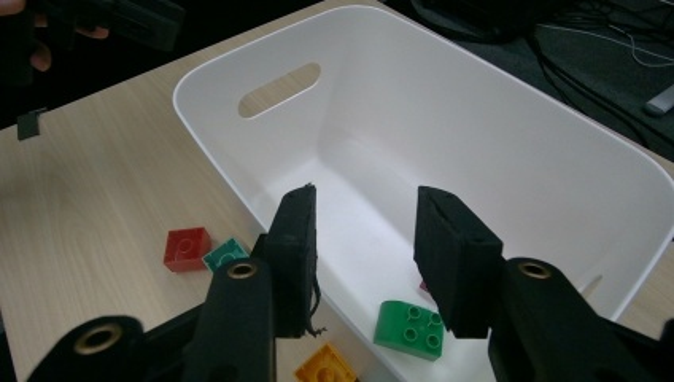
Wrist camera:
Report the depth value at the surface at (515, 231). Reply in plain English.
The camera sees the surface at (515, 231) at a depth of 0.278 m.
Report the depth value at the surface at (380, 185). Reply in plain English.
The camera sees the surface at (380, 185) at a depth of 0.349 m.
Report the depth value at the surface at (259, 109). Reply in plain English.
The camera sees the surface at (259, 109) at a depth of 0.426 m.
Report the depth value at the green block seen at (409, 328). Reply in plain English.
The camera sees the green block seen at (409, 328) at a depth of 0.248 m.
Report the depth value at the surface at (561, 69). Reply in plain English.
The camera sees the surface at (561, 69) at a depth of 1.498 m.
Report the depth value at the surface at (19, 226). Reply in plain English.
The camera sees the surface at (19, 226) at a depth of 0.330 m.
